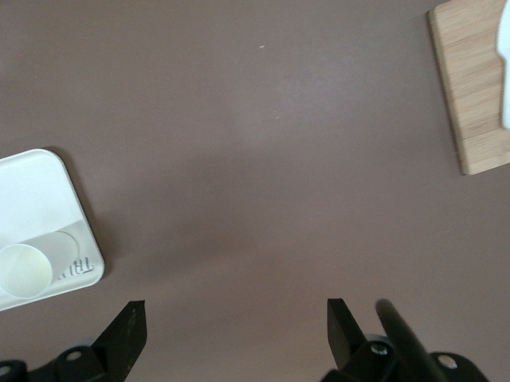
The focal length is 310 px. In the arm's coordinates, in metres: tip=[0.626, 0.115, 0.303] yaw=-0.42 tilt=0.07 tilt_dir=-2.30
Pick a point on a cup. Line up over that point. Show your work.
Cup: pixel (33, 263)
Where the gripper would land: (251, 195)
Error right in the image ~ -0.301 m
Error up in the image ~ -0.079 m
Image right, in the arm's axes = (cos(yaw), sin(yaw)) = (cos(-0.42), sin(-0.42)) = (0.913, -0.408)
Image up, in the arm's axes = (-sin(yaw), cos(yaw)) = (0.408, 0.913)
Move = error right * image right + error up * image up = -0.301 * (0.913, -0.408) + (-0.079) * (0.408, 0.913) = (-0.307, 0.051) m
Target = tip + move = (0.626, 0.115) + (-0.307, 0.051) = (0.319, 0.166) m
Distance to move = sqrt((-0.307)**2 + 0.051**2) = 0.311 m
Lined up already (within 0.02 m)? 0.311 >= 0.02, so no
